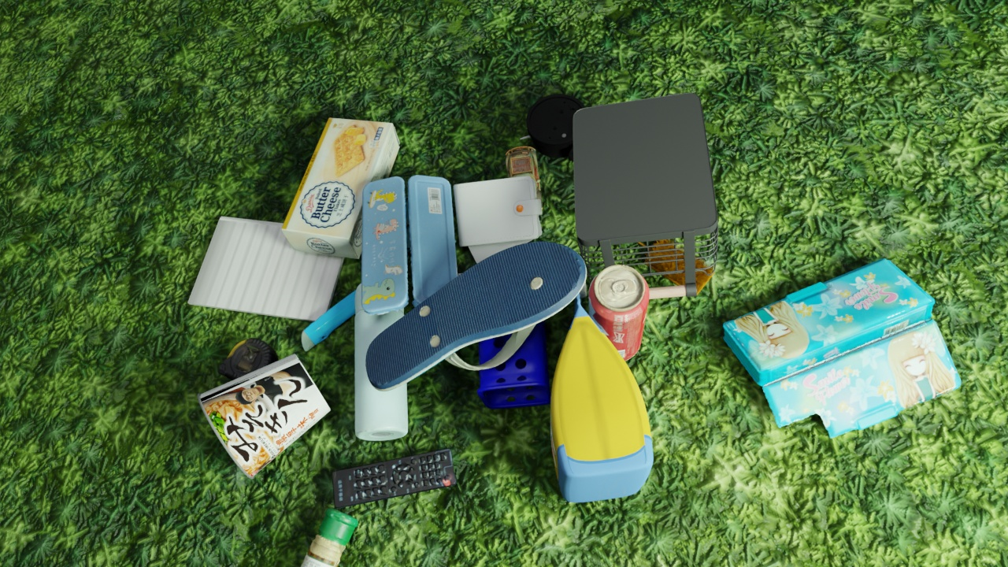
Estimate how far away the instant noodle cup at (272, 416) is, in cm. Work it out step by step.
Opposite edges: (219, 439), (312, 379)
Actual size across the view ≈ 13.8 cm
Size in pixels = √((312 − 219)² + (439 − 379)²) = 111 px
Focal length ≈ 720 px
Depth = focal length × actual size / size in pixels = 720 × 13.8 / 111 = 89.5 cm
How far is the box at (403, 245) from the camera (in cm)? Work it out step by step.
Opposite edges: (415, 175), (415, 306)
Actual size across the view ≈ 17.1 cm
Size in pixels = 306 − 175 = 131 px
Depth = focal length × actual size / size in pixels = 720 × 17.1 / 131 = 94.0 cm
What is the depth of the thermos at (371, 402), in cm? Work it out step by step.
Opposite edges: (360, 284), (363, 440)
Actual size across the view ≈ 20.1 cm
Size in pixels = √((363 − 360)² + (440 − 284)²) = 156 px
Depth = focal length × actual size / size in pixels = 720 × 20.1 / 156 = 92.8 cm
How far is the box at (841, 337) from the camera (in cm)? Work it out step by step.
Opposite edges: (751, 376), (933, 298)
Actual size across the view ≈ 23.5 cm
Size in pixels = √((933 − 751)² + (376 − 298)²) = 198 px
Depth = focal length × actual size / size in pixels = 720 × 23.5 / 198 = 85.5 cm
